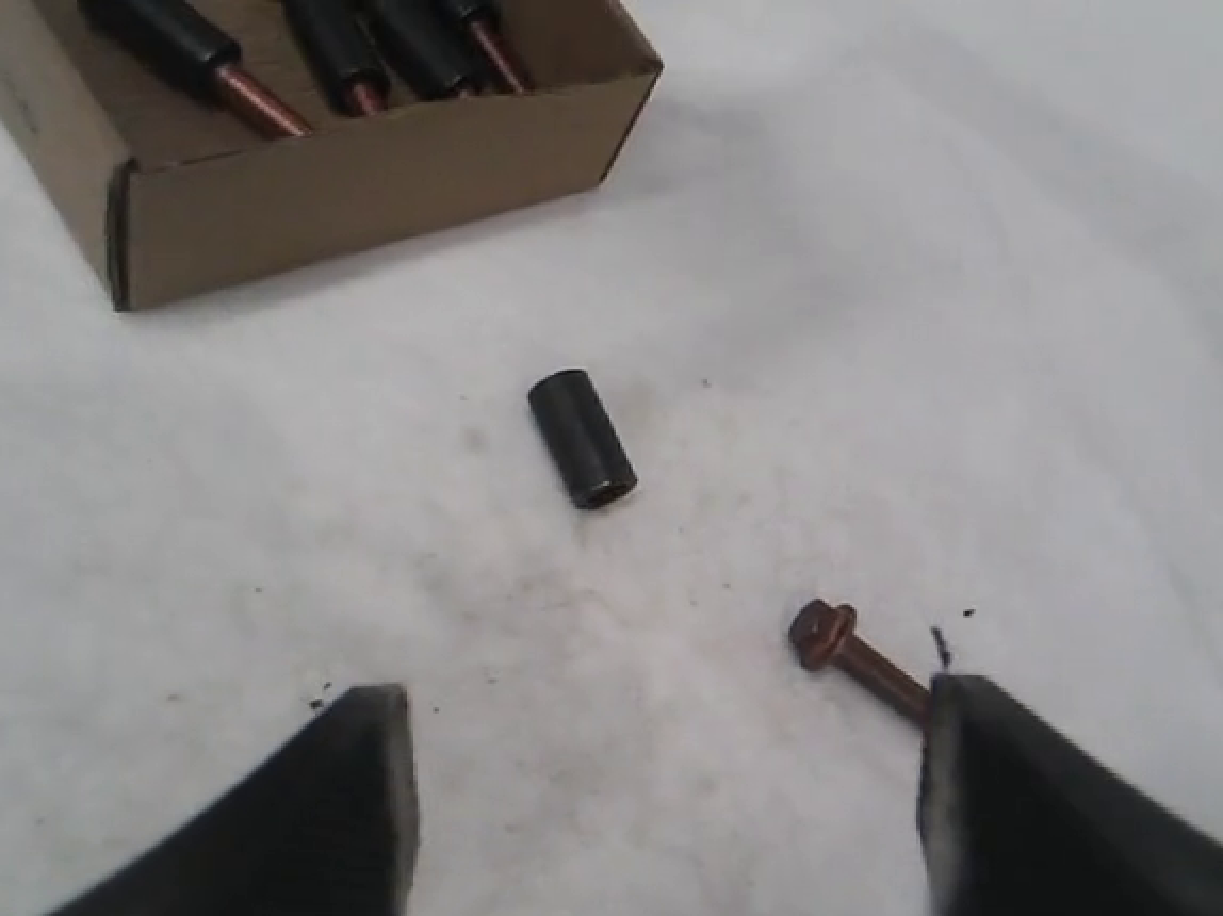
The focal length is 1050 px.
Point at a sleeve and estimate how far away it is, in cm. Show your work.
Position in the image: (582, 437)
Opposite edges: (550, 375), (611, 504)
Size in the image = √((611 − 550)² + (504 − 375)²) = 143 px
True size ≈ 3.8 cm
Distance = focal length × true size / size in the image = 1050 × 3.8 / 143 = 27.9 cm
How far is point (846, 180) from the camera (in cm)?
40.2
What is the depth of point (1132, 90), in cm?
49.2
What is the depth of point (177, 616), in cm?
22.3
